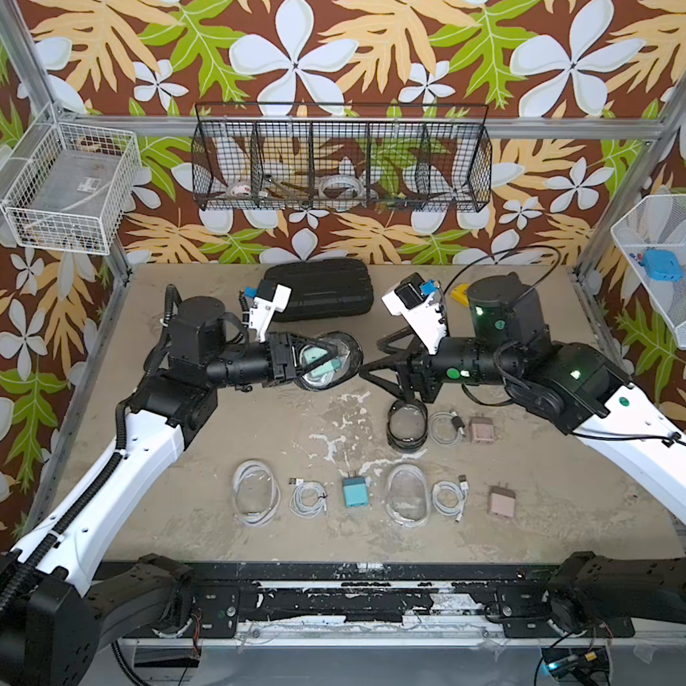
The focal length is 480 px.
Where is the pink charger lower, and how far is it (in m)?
(502, 499), 0.855 m
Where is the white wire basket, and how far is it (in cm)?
(70, 187), 87.0 cm
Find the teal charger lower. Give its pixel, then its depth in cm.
(355, 490), 86.4 cm
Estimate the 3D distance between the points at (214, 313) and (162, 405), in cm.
12.2
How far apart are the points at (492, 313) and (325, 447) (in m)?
0.535
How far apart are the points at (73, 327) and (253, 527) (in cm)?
58.7
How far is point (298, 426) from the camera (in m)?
0.964
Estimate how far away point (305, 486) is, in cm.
87.9
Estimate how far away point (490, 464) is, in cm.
91.9
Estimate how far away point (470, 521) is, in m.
0.852
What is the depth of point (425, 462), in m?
0.917
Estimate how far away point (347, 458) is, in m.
0.922
